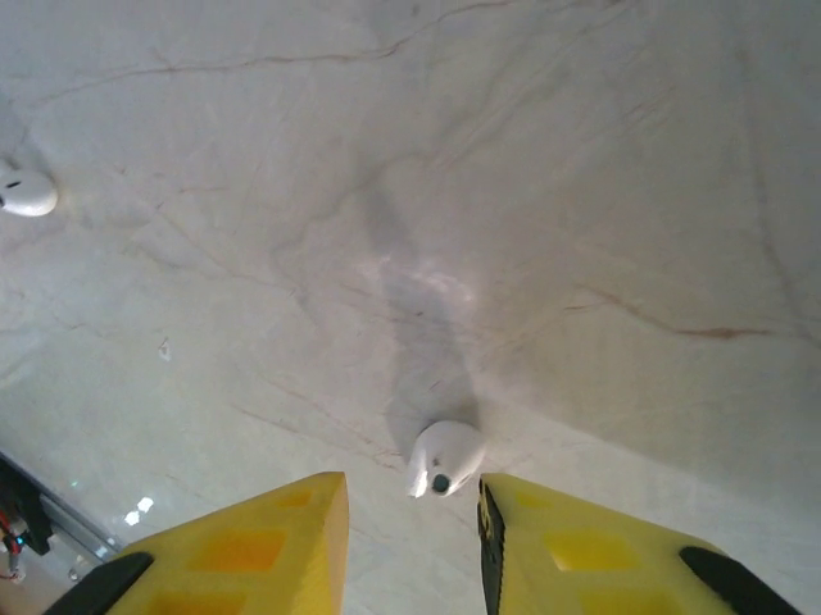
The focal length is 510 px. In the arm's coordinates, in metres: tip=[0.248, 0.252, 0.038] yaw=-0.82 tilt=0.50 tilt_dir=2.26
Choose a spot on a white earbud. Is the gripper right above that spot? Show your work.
White earbud: pixel (27, 191)
Where the gripper would land: (451, 443)
Offset right in the picture ≈ -0.143 m
Offset up in the picture ≈ 0.042 m
Picture right, in the arm's axes = (cos(yaw), sin(yaw)) = (cos(-0.82), sin(-0.82)) = (0.682, -0.731)
Picture up, in the arm's axes = (-sin(yaw), cos(yaw)) = (0.731, 0.682)
Move = offset right × picture right + offset up × picture up = -0.143 × (0.682, -0.731) + 0.042 × (0.731, 0.682) = (-0.067, 0.133) m
New position = tip + move = (0.248, 0.252) + (-0.067, 0.133) = (0.181, 0.385) m
Distance to move = √((-0.067)² + 0.133²) = 0.149 m
Lined up (within 0.02 m)? 0.149 ≥ 0.02, so no
